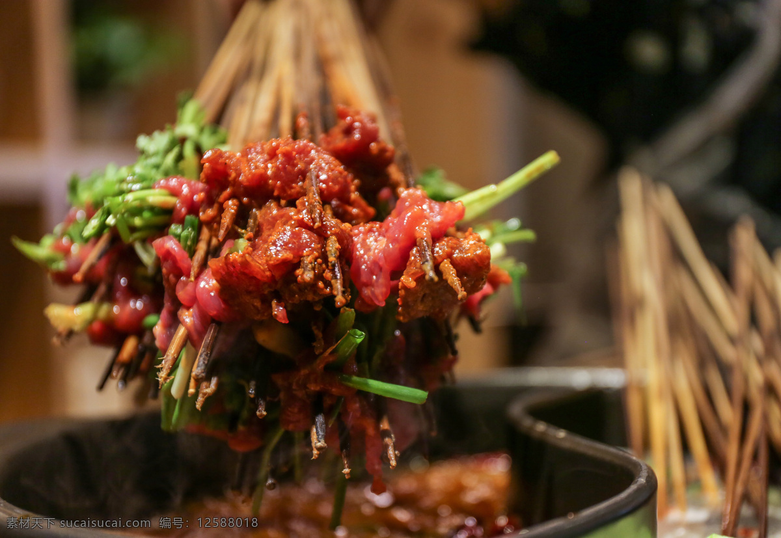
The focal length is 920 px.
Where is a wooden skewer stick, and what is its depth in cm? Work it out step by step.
Position in the image: (644, 320)
Endpoints: (628, 168), (665, 512)
Size in the image = sqrt((665 - 628)^2 + (512 - 168)^2) = 346 px
True size ≈ 18.0 cm
Distance from the camera = focal length * true size / size in the image = 920 * 18.0 / 346 = 47.9 cm
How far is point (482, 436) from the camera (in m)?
0.480
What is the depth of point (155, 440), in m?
0.394
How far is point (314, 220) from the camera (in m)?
0.287
